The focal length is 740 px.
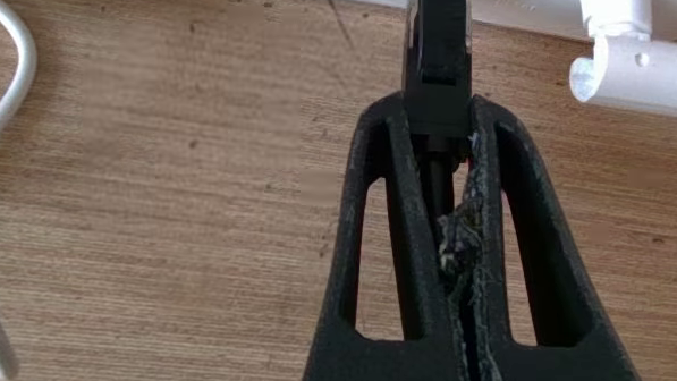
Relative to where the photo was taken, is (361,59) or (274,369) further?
(361,59)

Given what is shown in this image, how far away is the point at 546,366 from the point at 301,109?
0.088m

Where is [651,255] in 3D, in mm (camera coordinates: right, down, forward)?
(70, 14, 161)

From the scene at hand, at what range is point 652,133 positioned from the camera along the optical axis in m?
0.170

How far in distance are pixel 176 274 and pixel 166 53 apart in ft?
0.150

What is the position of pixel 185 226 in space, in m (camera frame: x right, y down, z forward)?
(-0.029, 0.007, 0.144)

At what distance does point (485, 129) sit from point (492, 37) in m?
0.063

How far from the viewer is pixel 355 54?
0.524 ft

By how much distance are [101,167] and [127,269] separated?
0.021 meters

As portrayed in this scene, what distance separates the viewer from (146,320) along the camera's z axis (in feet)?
0.453

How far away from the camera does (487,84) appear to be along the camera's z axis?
165 millimetres

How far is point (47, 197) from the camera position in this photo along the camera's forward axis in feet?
0.462

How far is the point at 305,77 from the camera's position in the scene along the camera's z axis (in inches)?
6.14

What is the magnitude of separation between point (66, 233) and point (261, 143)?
0.040 meters

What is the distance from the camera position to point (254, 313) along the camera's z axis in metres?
0.141

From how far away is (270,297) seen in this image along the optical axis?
14.2 cm

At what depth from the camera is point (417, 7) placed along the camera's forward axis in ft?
0.432

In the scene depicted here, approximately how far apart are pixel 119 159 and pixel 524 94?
8.9 centimetres

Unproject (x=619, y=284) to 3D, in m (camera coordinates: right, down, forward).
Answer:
(0.061, 0.020, 0.158)
